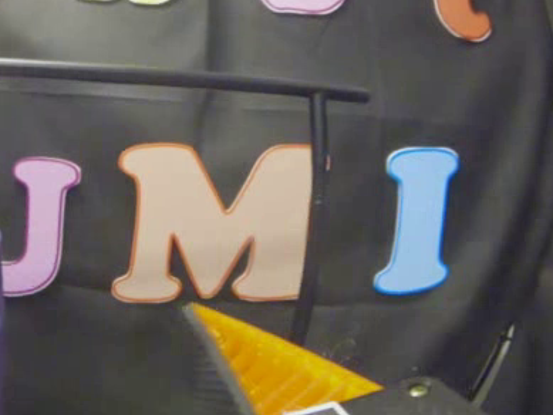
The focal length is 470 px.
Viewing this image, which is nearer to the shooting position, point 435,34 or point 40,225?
point 40,225

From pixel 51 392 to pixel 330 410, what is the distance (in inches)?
32.07

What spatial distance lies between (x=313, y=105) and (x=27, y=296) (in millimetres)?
633

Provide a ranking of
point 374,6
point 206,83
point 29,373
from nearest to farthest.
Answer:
point 206,83 < point 29,373 < point 374,6

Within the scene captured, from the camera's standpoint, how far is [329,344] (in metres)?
0.845

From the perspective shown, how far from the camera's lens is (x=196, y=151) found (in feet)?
2.459

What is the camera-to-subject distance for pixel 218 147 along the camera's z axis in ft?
2.513

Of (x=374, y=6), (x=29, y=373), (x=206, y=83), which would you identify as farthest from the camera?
(x=374, y=6)

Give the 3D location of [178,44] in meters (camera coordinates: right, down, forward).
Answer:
(-0.165, -0.334, 0.762)

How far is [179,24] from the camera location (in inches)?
30.13

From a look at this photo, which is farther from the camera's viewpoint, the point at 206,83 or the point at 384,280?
the point at 384,280

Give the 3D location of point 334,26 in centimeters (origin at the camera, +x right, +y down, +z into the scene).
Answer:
(14.1, -38.0, 83.2)

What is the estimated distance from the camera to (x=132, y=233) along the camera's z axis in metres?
0.750

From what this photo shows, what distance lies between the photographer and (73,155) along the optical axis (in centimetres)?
73.1

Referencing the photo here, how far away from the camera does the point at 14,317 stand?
0.712m

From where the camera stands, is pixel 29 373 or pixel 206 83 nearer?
pixel 206 83

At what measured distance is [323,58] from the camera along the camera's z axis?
82.2cm

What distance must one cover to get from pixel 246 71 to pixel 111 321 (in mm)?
561

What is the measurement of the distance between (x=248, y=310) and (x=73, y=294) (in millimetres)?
316

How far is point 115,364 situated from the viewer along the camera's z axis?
2.446 ft

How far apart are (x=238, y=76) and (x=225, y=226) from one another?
40.2 cm

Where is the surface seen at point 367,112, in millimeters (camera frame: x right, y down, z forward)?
(180, -184, 831)

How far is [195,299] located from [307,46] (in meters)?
0.556
